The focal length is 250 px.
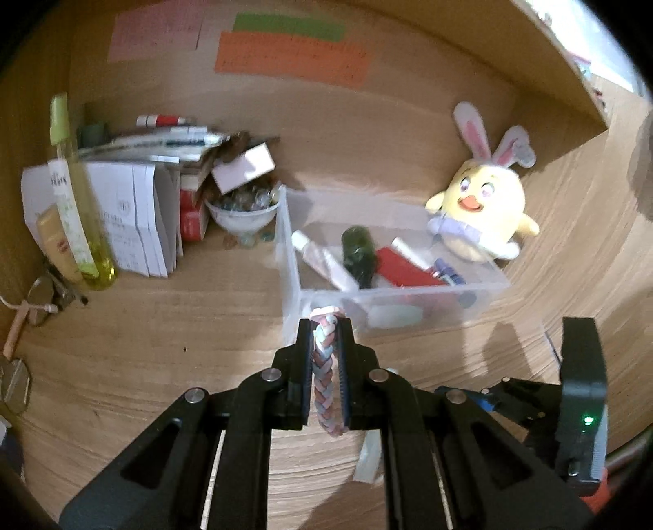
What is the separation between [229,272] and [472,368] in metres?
0.302

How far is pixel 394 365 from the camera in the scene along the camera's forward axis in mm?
227

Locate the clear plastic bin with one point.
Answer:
[292,261]

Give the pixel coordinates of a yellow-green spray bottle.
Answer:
(77,203)

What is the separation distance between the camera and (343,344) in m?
0.100

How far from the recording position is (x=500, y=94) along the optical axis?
306 mm

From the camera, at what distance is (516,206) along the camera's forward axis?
309 mm

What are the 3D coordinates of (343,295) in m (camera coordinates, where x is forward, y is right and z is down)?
(0.182, 0.012, 0.022)

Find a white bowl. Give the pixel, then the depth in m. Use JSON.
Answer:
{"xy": [240, 216], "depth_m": 0.278}

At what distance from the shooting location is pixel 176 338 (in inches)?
7.78

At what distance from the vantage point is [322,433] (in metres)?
0.166

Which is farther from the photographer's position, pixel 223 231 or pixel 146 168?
pixel 223 231

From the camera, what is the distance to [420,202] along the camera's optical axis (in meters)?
0.454

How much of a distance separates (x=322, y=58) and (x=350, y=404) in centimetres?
37.0

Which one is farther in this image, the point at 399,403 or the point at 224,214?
the point at 224,214

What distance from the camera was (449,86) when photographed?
0.299 m

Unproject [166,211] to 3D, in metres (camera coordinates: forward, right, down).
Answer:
(0.215, -0.163, -0.054)

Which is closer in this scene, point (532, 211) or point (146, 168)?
point (146, 168)

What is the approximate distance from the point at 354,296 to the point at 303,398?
0.117 meters

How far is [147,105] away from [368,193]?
385mm
